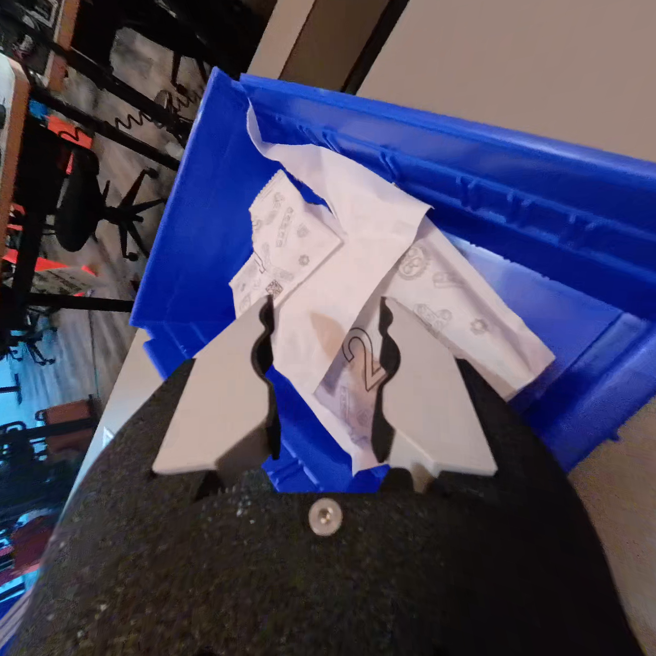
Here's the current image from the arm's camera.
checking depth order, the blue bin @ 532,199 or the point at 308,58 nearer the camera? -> The blue bin @ 532,199.
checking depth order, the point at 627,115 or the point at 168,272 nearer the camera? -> The point at 627,115.
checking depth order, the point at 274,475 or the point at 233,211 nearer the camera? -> The point at 274,475.
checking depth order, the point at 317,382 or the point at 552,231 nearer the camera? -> The point at 552,231.
